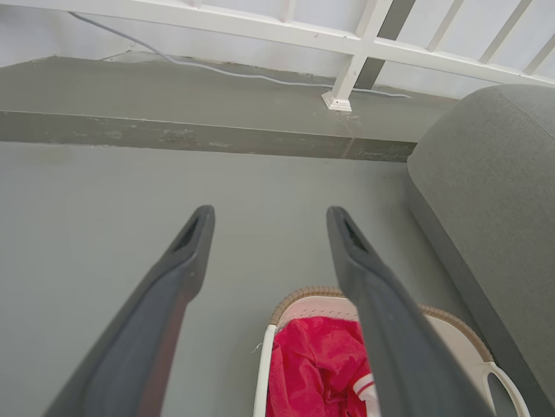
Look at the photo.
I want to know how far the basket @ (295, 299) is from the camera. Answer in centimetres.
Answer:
34.5 centimetres
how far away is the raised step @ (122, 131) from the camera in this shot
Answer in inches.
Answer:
22.6 inches
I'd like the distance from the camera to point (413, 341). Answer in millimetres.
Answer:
64 millimetres
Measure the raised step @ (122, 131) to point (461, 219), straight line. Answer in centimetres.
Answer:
67.8 centimetres
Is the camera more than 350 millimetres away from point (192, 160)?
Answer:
Yes
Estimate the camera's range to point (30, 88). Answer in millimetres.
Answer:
547 millimetres
